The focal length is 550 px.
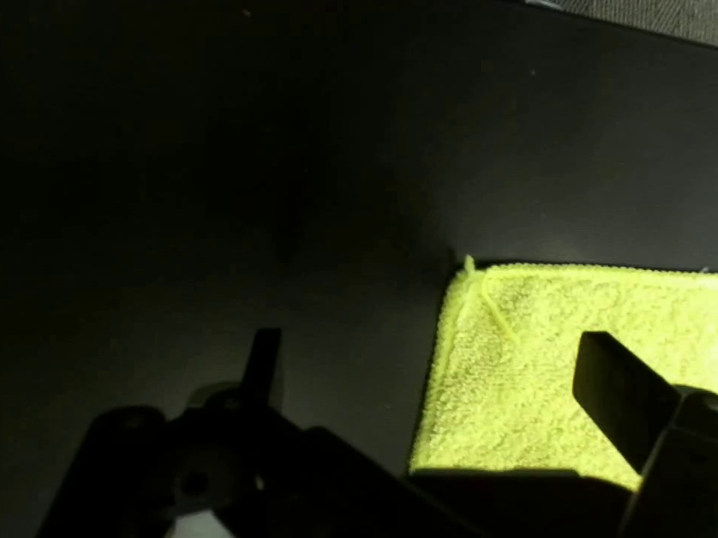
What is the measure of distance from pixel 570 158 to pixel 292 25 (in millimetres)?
111

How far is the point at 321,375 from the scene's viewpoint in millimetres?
213

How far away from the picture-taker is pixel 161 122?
7.29 inches

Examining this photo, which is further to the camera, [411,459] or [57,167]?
[411,459]

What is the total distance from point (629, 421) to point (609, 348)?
0.77 inches

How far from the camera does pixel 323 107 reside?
0.627ft

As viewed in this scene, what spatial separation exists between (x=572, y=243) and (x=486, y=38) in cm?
8.3

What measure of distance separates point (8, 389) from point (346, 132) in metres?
0.16

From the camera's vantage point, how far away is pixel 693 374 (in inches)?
9.18

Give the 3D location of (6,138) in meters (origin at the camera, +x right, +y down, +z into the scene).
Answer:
(-0.119, -0.044, 0.180)

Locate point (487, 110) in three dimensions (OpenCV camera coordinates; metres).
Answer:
(0.045, -0.057, 0.199)

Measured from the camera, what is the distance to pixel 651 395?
0.13m

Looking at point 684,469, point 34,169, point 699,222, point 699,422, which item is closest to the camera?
point 684,469

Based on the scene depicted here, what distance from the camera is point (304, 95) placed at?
18.9 cm

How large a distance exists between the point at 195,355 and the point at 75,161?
8.1 cm

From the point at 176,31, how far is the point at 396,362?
0.14 m

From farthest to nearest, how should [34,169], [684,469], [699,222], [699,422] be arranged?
[699,222], [34,169], [699,422], [684,469]

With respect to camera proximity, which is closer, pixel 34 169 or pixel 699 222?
pixel 34 169

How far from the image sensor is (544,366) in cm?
22.3

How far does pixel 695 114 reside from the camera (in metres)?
0.21

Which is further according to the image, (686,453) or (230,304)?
(230,304)

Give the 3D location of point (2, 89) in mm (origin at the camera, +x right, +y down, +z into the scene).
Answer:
(-118, -60, 176)

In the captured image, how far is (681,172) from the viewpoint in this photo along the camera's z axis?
0.21 metres
